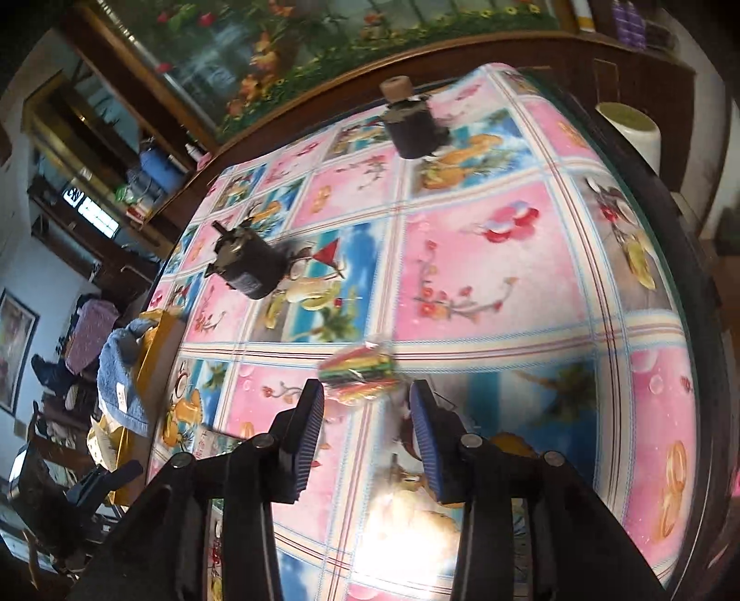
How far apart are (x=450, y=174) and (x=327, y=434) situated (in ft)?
0.84

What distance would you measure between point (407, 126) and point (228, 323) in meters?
0.30

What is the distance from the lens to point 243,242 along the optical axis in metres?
0.25

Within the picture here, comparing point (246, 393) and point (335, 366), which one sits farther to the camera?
point (246, 393)

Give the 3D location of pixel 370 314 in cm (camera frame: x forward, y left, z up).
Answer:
(21.7, -0.3, 0.0)

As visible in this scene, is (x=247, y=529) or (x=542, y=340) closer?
(x=247, y=529)

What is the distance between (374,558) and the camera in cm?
12.6

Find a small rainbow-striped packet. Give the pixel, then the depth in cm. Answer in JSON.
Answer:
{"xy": [361, 370], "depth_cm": 18.0}

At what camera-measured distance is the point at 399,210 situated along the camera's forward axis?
0.26 m

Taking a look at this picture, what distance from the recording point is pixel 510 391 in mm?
143

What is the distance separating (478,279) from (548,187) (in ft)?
0.33

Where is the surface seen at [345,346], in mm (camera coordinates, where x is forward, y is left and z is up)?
(213, 16, -25)

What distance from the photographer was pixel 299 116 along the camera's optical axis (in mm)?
1039

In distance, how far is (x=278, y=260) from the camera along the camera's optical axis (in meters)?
0.28

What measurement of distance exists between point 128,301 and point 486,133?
4679mm

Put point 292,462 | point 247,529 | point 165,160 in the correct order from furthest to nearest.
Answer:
point 165,160, point 292,462, point 247,529

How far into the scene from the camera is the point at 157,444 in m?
0.27

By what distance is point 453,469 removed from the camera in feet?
0.23

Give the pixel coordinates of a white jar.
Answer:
(629,130)
